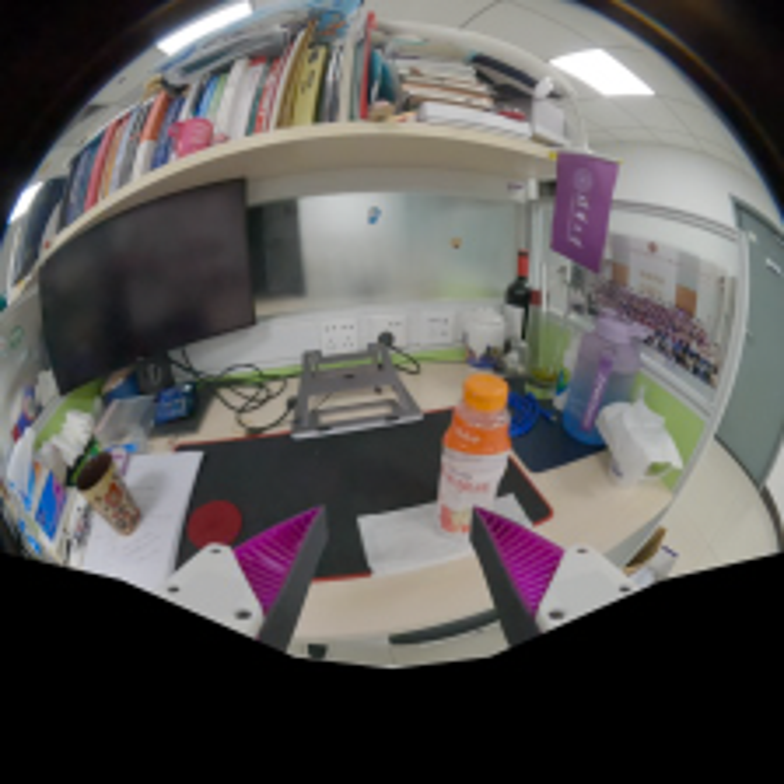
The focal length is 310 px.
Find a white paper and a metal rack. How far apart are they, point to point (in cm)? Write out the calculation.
White paper: at (414, 540), depth ~ 32.7 cm
Metal rack: at (355, 386), depth ~ 58.4 cm
Offset across the image ~ 20.7 cm
Depth offset = 58.4 - 32.7 = 25.7 cm
Distance = sqrt(offset across the image**2 + depth offset**2) = sqrt(20.7**2 + 25.7**2) = 33.0 cm
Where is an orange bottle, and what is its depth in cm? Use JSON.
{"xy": [474, 453], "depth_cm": 25.3}
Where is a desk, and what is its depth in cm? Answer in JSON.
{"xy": [596, 519], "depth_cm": 31.5}
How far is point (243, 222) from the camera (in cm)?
47.8
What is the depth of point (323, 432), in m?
0.511
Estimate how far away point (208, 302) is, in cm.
51.5
